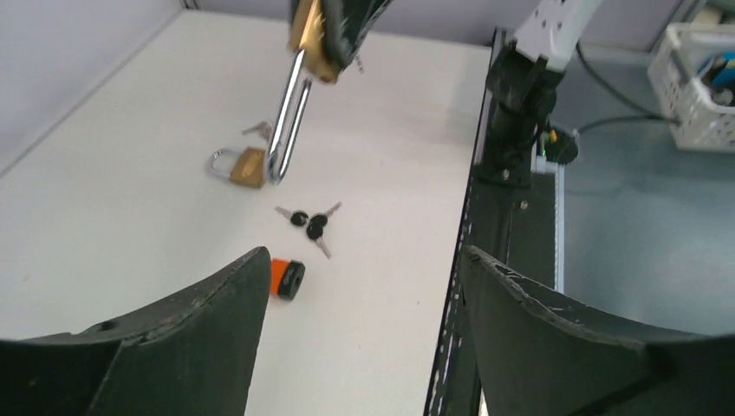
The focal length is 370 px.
Looking at this photo, what's the depth of the surface at (x=548, y=359)?
7.5 cm

Depth estimate for the surface at (x=29, y=262), please.
49.2 cm

So how far away from us is the surface at (x=398, y=317) in this picture?
43.3 cm

Distance between the surface at (x=638, y=31) and the surface at (x=29, y=262) please
104.0 cm

